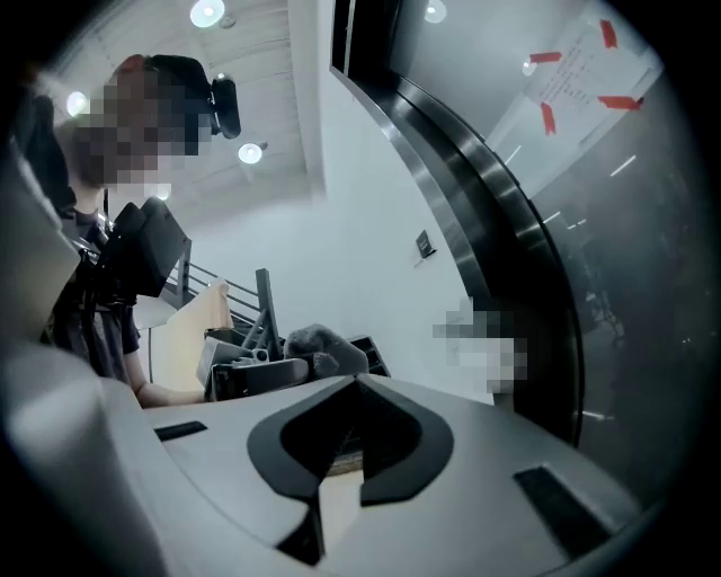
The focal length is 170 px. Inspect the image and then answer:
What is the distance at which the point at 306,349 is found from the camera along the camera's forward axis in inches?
6.60

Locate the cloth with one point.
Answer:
[323, 344]

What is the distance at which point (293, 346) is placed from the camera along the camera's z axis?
169 mm
